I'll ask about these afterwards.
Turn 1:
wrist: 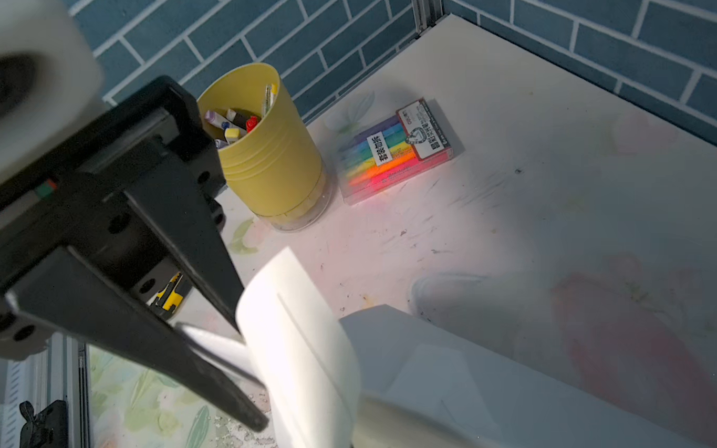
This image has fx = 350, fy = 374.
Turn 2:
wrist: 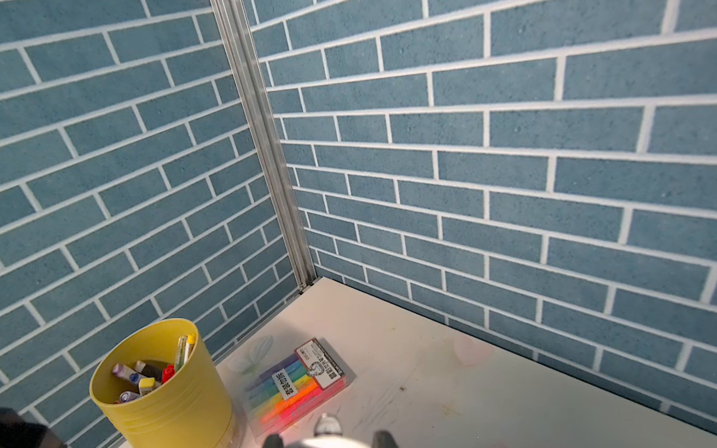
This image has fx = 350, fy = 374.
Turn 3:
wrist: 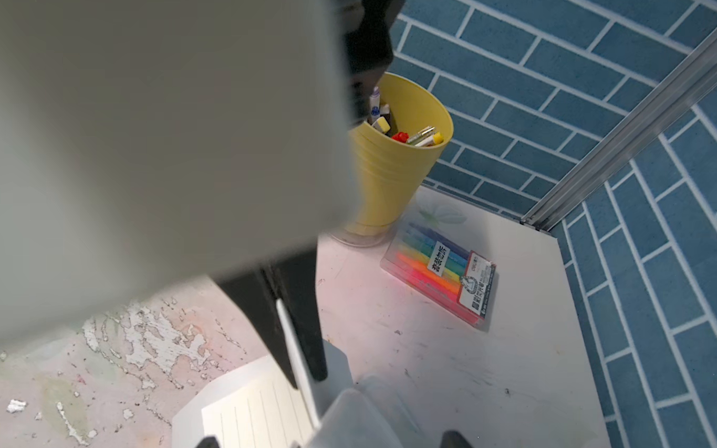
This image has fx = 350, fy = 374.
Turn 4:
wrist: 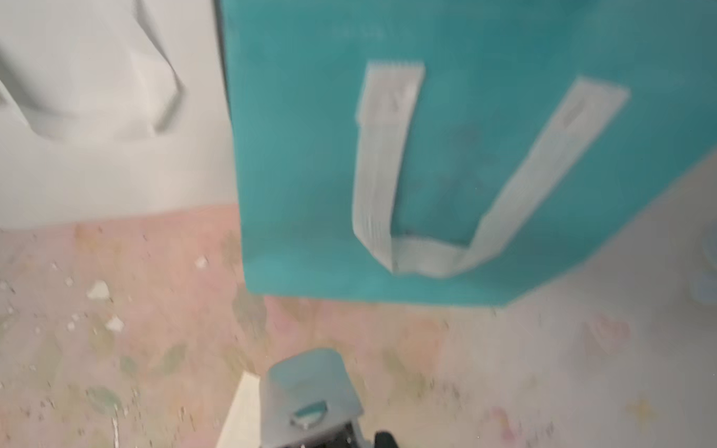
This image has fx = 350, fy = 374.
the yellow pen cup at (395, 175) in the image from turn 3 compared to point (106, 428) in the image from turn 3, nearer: Point (106, 428) in the image from turn 3.
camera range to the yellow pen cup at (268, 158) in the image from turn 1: 36.0 cm.
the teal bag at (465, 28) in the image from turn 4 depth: 15.2 cm.
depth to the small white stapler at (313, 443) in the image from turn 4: 7.4 cm.
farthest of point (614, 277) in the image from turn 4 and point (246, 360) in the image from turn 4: Point (614, 277) in the image from turn 4.
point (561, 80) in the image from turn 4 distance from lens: 17.2 cm.
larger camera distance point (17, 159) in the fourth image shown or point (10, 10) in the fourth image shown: Point (17, 159) in the fourth image shown.
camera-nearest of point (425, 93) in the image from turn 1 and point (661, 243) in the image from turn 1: Point (661, 243) in the image from turn 1.
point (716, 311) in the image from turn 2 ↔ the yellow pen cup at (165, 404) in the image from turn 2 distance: 52.2 cm.
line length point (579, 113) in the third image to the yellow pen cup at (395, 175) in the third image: 34.0 cm.
